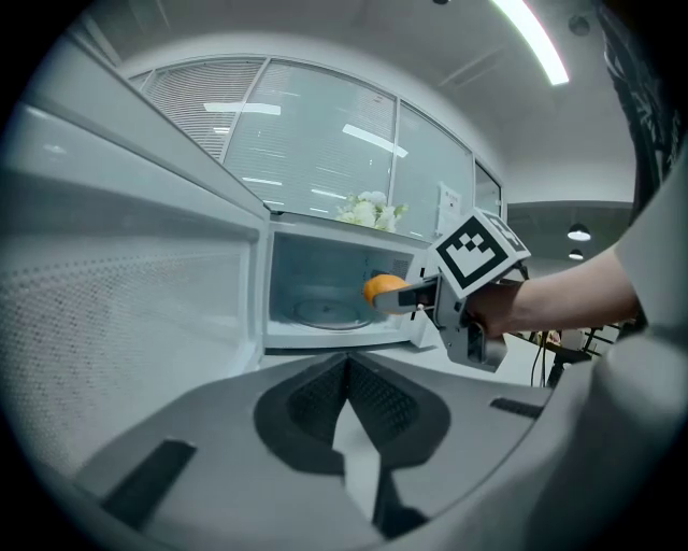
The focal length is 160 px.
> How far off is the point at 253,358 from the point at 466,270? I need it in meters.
0.283 meters
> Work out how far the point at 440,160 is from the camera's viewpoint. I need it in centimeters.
116.0 centimeters
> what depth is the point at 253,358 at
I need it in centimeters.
20.0 centimeters
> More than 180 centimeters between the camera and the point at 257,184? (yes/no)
no
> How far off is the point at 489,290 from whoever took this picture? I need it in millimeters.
134 millimeters
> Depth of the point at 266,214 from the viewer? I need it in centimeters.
20.0 centimeters
